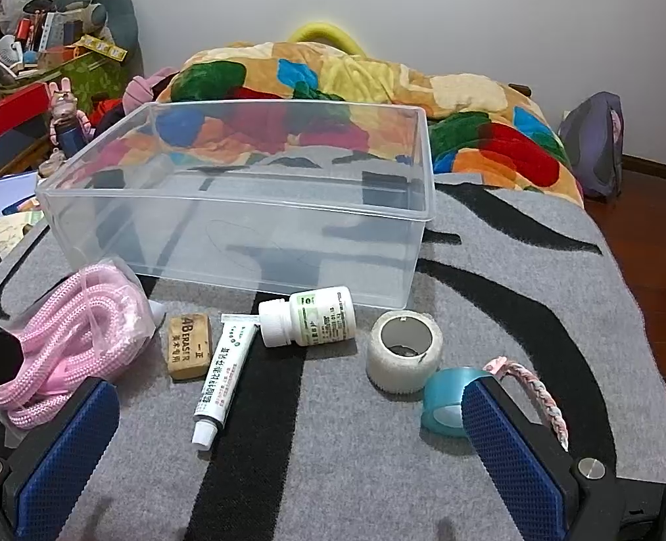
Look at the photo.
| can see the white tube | Yes |
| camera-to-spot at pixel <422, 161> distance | 9 in |
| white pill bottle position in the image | <311, 325> |
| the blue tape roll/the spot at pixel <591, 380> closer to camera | The blue tape roll |
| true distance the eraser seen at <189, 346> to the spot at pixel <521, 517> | 7 in |
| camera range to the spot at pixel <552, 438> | 3 in |
